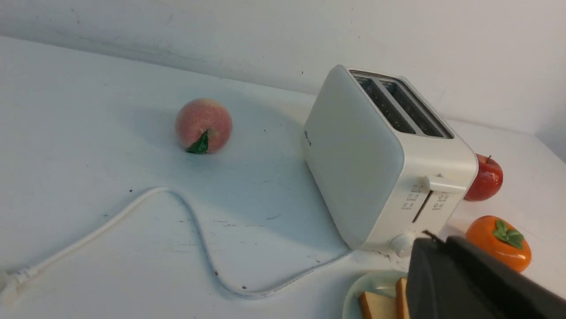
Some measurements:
Quick one: depth of the plate? Tell me briefly. Write "NOT_FOUND" for anything that's not in the picture.
I'd say 46 cm.
